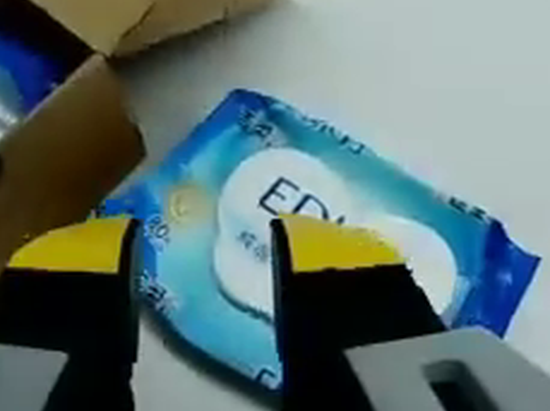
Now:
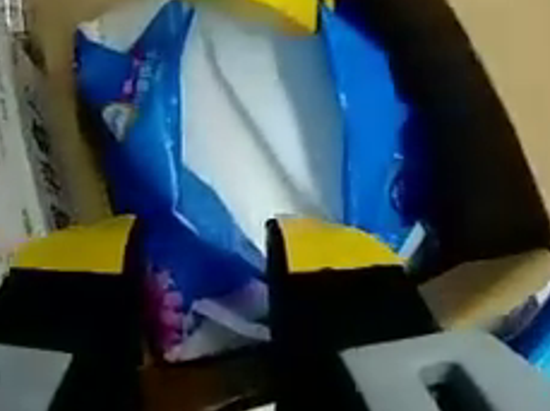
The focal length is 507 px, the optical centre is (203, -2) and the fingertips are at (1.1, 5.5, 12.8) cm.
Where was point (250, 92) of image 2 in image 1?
out of view
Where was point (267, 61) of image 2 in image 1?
out of view
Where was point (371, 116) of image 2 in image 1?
[22, 70]
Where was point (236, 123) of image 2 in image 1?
out of view
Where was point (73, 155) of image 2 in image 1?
out of view
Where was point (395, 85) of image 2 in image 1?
[27, 48]
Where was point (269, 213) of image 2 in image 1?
out of view
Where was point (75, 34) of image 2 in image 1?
out of view
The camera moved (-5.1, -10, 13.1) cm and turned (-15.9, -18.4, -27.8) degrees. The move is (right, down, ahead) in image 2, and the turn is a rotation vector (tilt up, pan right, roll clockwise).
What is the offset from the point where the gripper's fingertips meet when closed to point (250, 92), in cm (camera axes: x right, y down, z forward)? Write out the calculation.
Same point in image 1: out of view, so can't triangulate
Depth by eye ~ 15.4 cm
Right of the camera = (x - centre x) * depth / focal length = (250 - 203) * 15.4 / 507 = 1.4 cm
Down from the camera = (y - centre y) * depth / focal length = (92 - (-2)) * 15.4 / 507 = 2.9 cm
Offset = (right, down, depth) - fingertips = (1.4, 2.9, 15.4) - (1.1, 5.5, 12.8) = (0.3, -2.6, 2.6) cm
If I closed now, would that point be between the fingertips? no
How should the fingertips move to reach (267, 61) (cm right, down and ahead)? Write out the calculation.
Same point in image 1: out of view, so can't triangulate
Depth by eye ~ 15.8 cm
Right of the camera = (x - centre x) * depth / focal length = (267 - 203) * 15.8 / 507 = 2.0 cm
Down from the camera = (y - centre y) * depth / focal length = (61 - (-2)) * 15.8 / 507 = 2.0 cm
Offset = (right, down, depth) - fingertips = (2.0, 2.0, 15.8) - (1.1, 5.5, 12.8) = (0.9, -3.5, 3.0) cm
If I closed now, would that point be between the fingertips? no
